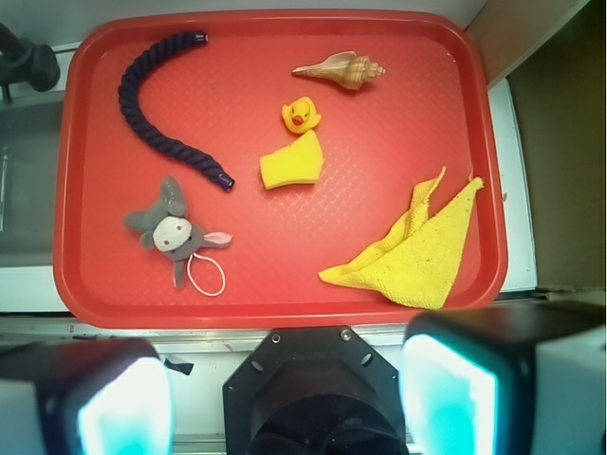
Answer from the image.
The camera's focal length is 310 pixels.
I want to know how far the grey plush toy is from the camera. In millimetres, please. No need to be exact. If something is missing from the image, reply "None".
The grey plush toy sits about 248 mm away.
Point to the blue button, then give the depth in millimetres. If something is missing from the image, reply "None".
None
At which pixel can you see a red tray, and how far away, in millimetres? If something is missing from the image, reply "None".
[285, 275], 281 mm
